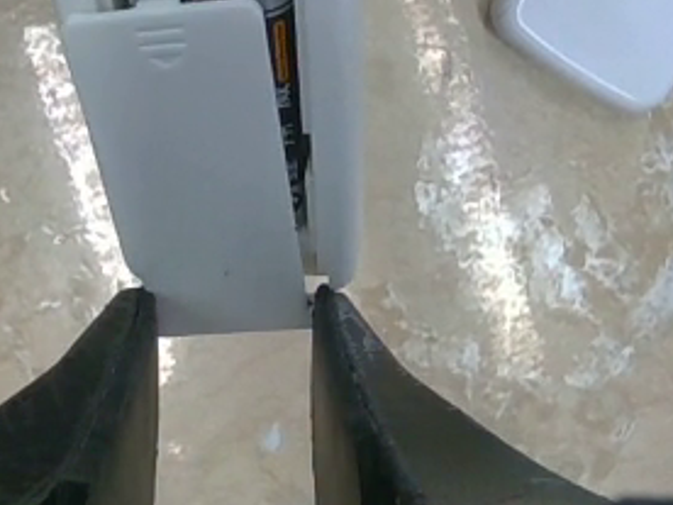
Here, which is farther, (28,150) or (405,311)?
(405,311)

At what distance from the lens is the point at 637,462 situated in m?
0.318

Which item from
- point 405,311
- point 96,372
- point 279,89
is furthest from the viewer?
point 405,311

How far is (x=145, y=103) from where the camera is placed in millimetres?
122

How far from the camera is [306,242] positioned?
0.143 meters

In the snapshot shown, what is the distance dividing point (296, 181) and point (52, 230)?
166 mm

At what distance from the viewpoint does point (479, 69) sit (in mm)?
277

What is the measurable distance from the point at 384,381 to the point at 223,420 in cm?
20.8

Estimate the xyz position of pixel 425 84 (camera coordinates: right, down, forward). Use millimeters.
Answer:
(25, -49, 277)

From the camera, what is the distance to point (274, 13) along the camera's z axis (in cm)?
11.7

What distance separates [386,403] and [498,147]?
0.196 m

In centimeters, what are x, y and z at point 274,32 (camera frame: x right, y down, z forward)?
(-0.8, -2.8, 11.9)

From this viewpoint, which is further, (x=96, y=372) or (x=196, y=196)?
(x=196, y=196)

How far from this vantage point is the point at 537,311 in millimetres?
300

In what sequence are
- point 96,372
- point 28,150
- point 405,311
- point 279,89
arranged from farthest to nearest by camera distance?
point 405,311, point 28,150, point 279,89, point 96,372

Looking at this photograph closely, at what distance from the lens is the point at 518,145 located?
0.285 metres

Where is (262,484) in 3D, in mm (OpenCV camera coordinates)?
(-24, 74, 312)

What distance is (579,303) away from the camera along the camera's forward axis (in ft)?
0.986

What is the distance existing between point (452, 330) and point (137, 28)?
0.202 meters

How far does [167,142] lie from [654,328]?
21.8 cm

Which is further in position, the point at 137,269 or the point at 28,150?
the point at 28,150

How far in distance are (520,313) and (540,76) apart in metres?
0.072

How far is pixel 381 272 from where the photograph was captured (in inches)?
11.56
